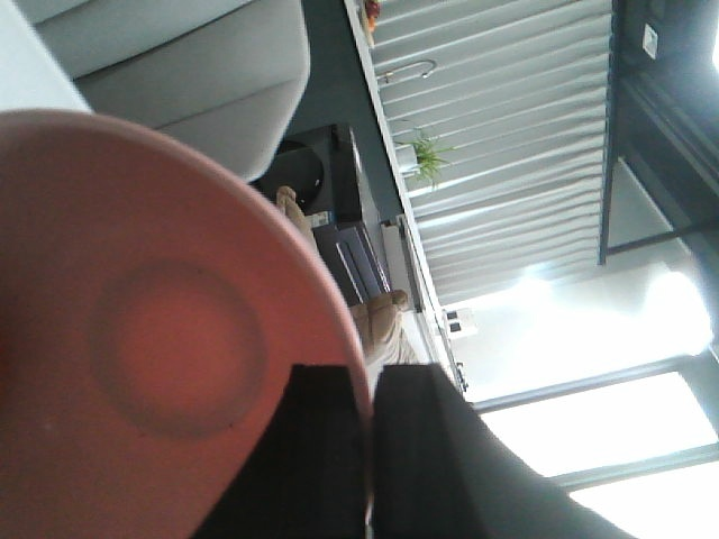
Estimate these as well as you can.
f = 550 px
Out of the spot at pixel <401, 450> and the spot at pixel <64, 102>, which is closer in?
Answer: the spot at pixel <401, 450>
Identify the one closer to the camera: the spot at pixel <227, 357> or the spot at pixel <389, 458>.
Answer: the spot at pixel <389, 458>
The spot at pixel <327, 504> is it farther from camera than the spot at pixel <139, 235>?
Answer: no
